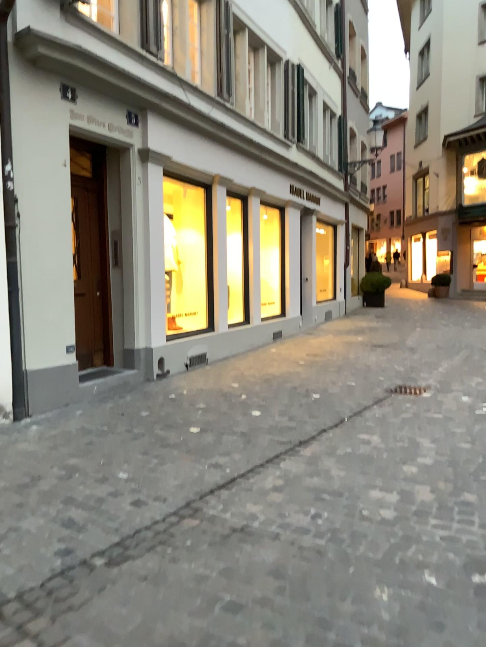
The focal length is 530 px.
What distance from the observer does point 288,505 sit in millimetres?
3021

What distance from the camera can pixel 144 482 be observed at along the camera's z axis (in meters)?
3.39

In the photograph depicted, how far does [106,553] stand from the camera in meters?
2.56

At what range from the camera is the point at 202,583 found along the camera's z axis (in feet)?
7.46

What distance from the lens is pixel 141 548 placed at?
261 centimetres

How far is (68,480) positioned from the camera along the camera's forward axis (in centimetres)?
343

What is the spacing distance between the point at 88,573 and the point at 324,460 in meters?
1.85

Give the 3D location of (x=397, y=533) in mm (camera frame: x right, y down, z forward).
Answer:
(770, 1076, 2648)

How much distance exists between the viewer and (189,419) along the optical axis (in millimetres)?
4785

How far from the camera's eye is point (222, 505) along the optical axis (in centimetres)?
306

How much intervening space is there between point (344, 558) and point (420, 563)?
33 cm

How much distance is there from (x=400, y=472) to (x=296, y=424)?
1.32 metres

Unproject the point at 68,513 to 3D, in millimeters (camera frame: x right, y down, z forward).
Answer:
(-970, 1100, 2984)

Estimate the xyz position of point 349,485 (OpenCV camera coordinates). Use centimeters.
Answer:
(66, 104, 328)

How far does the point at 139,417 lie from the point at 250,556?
2545mm

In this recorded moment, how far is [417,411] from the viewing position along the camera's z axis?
488 centimetres
